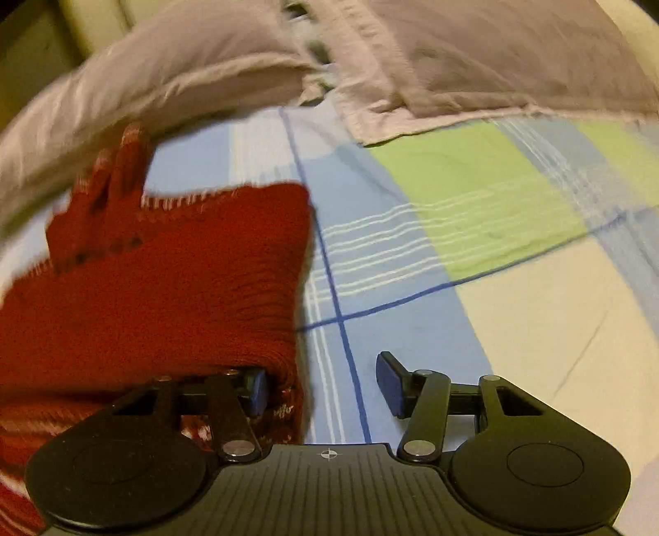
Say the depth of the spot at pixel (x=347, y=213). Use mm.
189 millimeters.
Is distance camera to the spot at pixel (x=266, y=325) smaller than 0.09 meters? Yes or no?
no
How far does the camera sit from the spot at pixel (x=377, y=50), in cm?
I'd estimate 25.9 centimeters.
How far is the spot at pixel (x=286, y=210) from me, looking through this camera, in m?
I'd say 0.180 meters.
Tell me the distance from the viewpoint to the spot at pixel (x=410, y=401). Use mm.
Estimated at 89 millimeters.
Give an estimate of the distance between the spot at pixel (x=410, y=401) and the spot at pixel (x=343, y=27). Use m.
Around 0.403 meters.
